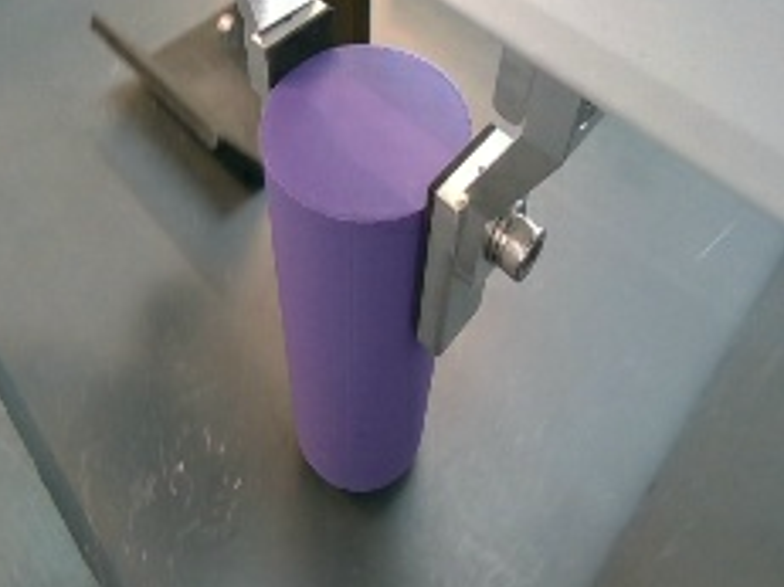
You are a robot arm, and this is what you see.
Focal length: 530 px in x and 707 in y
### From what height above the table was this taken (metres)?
0.19 m

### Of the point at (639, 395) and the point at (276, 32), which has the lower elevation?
The point at (639, 395)

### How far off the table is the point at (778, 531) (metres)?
0.04 m

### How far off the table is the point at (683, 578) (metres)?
0.03 m

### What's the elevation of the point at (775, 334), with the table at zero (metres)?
0.02 m

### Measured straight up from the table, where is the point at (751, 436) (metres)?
0.03 m

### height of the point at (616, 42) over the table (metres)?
0.15 m

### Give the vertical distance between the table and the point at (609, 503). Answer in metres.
0.00 m

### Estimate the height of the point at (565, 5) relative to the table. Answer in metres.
0.15 m

